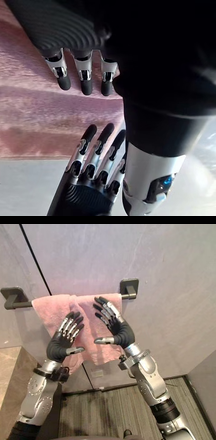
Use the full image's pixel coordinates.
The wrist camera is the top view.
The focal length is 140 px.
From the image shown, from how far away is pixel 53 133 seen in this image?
0.234m

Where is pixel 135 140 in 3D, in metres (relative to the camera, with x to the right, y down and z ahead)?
(0.015, 0.018, 0.073)

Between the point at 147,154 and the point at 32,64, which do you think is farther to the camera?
the point at 32,64

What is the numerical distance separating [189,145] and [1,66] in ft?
0.677

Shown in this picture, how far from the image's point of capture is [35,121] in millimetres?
219

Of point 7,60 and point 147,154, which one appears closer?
point 147,154

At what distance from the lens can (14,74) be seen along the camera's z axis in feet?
0.572

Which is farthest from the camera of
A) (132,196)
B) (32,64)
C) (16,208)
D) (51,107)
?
(16,208)

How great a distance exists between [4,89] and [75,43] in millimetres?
163

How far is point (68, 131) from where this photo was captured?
22.9 cm

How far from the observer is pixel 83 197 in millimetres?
135

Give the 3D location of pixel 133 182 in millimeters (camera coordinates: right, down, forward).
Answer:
(20, 58, 104)

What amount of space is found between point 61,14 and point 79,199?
15.2 cm

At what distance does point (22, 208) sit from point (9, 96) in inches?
14.53

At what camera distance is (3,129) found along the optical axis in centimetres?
21.3

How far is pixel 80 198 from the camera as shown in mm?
135

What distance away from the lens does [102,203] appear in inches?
5.18
